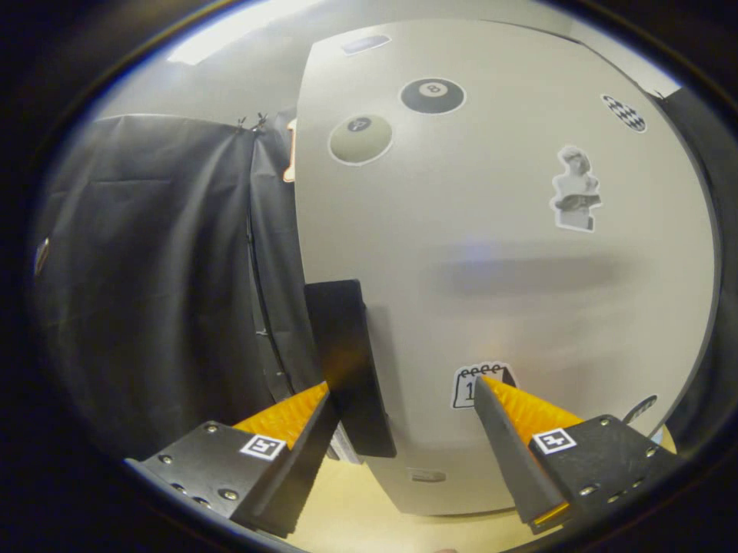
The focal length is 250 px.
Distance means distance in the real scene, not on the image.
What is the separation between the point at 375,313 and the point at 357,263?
0.04 meters

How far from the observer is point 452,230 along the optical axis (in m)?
0.13

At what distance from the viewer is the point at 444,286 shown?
5.37 inches

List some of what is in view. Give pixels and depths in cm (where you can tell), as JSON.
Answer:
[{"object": "grey cabinet door", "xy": [513, 307], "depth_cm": 12.5}, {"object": "eight-ball sticker", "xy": [433, 96]}, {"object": "black handle", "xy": [349, 368]}]

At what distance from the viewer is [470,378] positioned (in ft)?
0.44

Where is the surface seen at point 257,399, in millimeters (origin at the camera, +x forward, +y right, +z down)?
(539, -306, 357)

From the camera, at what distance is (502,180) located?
0.400 feet

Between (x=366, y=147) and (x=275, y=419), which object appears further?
(x=366, y=147)

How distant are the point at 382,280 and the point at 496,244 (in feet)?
0.23

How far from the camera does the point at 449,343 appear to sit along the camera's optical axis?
5.41 inches

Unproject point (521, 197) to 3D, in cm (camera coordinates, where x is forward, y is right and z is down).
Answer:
(11.9, 8.5, -5.4)

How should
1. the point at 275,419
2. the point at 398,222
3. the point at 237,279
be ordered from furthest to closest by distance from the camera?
1. the point at 237,279
2. the point at 398,222
3. the point at 275,419

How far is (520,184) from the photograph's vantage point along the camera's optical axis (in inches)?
4.67

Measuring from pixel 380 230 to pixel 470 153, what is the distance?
7.8 centimetres

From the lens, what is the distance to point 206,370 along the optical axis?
0.45m

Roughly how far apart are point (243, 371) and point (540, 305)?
63.8 cm

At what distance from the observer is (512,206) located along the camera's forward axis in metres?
0.12

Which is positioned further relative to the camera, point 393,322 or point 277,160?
point 277,160
